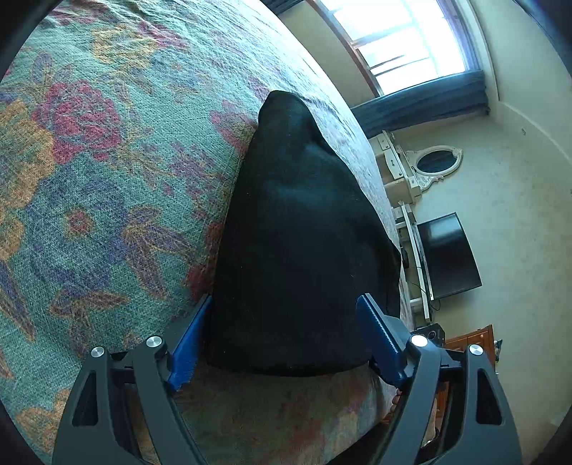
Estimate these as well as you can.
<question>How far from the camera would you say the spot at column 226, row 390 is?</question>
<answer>11.1 cm.</answer>
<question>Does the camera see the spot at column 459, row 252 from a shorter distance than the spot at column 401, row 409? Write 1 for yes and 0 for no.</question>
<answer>0</answer>
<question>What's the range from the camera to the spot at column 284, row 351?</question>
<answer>13.0 cm.</answer>
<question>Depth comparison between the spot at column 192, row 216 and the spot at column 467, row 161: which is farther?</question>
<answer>The spot at column 467, row 161.</answer>
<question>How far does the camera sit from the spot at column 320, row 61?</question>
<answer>228.7 cm.</answer>
